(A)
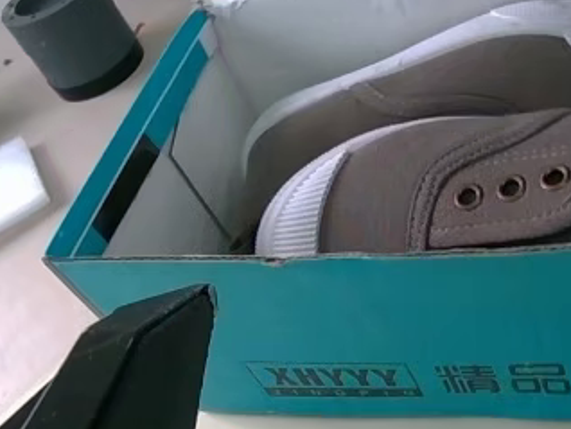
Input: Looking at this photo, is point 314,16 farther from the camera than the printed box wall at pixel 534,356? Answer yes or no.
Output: Yes
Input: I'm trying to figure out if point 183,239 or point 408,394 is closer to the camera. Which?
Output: point 408,394
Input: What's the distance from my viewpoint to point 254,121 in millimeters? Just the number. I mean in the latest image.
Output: 263
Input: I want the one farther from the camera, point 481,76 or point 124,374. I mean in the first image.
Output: point 481,76
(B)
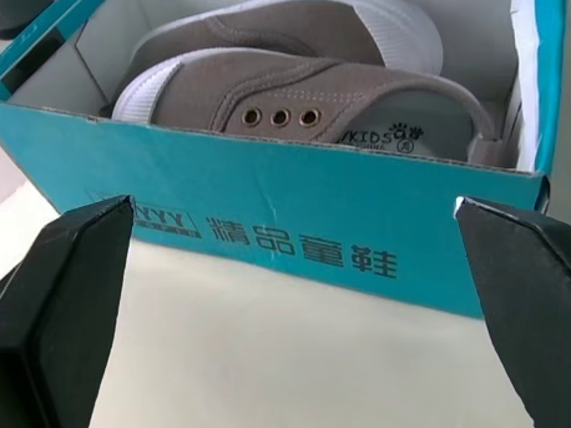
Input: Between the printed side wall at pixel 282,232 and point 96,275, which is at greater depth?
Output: printed side wall at pixel 282,232
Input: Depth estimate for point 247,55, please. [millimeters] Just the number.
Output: 181
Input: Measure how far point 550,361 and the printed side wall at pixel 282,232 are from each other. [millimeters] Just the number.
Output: 99
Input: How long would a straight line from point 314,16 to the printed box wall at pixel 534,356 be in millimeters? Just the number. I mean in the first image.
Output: 134
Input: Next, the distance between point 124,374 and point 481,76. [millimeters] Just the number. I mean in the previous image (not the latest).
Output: 163
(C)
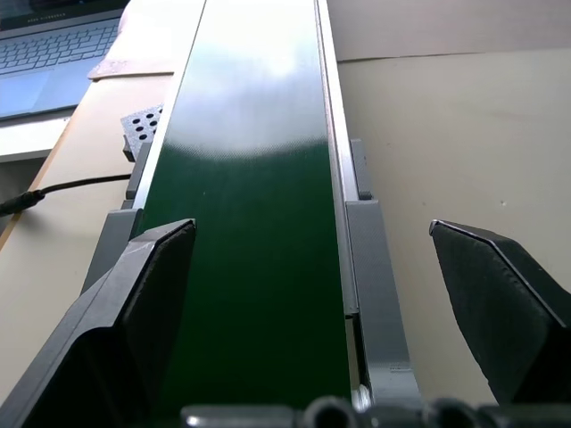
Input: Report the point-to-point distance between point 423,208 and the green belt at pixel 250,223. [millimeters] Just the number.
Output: 125
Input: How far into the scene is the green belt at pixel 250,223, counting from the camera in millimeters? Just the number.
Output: 137
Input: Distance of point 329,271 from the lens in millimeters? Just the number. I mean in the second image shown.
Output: 176
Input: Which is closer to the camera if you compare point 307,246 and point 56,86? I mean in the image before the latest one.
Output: point 307,246
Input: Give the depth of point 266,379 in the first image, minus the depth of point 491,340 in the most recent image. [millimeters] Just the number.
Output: 120
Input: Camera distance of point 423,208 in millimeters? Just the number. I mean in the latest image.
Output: 215
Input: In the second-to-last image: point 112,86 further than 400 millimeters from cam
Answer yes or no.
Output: No
